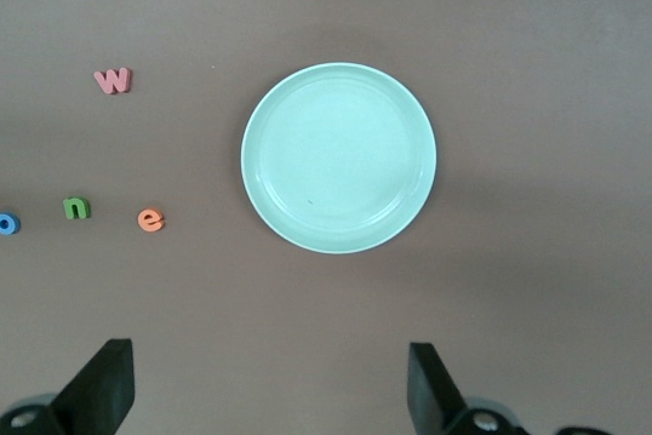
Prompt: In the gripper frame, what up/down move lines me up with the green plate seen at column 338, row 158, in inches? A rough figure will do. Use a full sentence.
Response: In the gripper frame, the vertical correction needed to align with the green plate seen at column 338, row 158 is 2 in up.

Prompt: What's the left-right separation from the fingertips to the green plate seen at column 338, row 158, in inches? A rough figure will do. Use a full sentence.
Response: The horizontal offset in the image from the tool tip to the green plate seen at column 338, row 158 is 2 in right.

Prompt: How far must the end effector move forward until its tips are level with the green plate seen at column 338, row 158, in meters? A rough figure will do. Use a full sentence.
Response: To be level with the green plate seen at column 338, row 158, the gripper must still advance 0.34 m.

